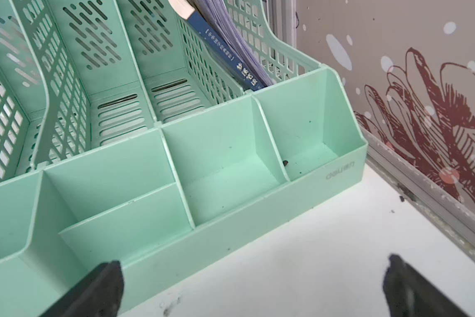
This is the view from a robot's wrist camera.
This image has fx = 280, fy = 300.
**Question:** Given the gripper's current pointing direction, how far ahead of the fingertips is the basket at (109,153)? I need it in inches.
**Answer:** The basket is 4.3 inches ahead.

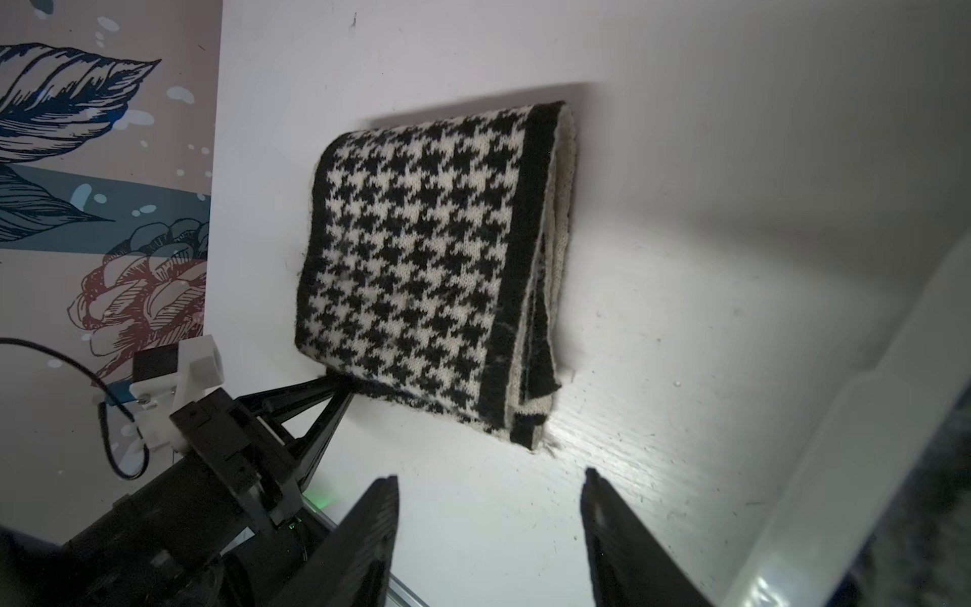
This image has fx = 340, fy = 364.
**Question:** Given the gripper's current pointing direction, how far ahead of the fingertips is the black-and-white houndstooth scarf? I need it in inches.
**Answer:** The black-and-white houndstooth scarf is 5.4 inches ahead.

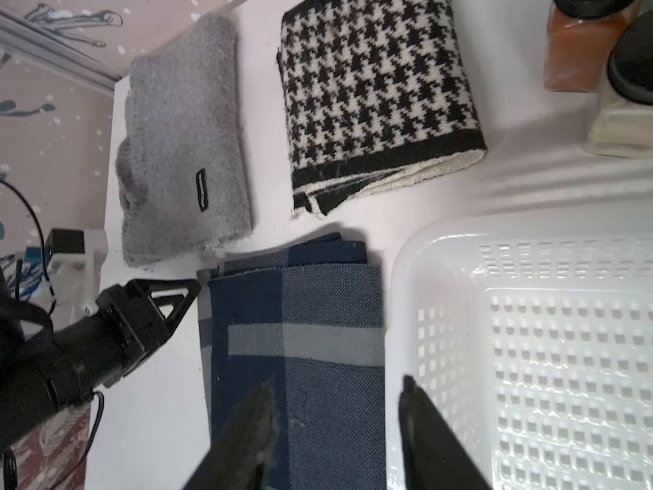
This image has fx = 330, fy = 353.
**Question:** Given the gripper's current pointing direction, how far ahead of the fingertips is the cloth at (180,170)? I need it in inches.
**Answer:** The cloth at (180,170) is 13.7 inches ahead.

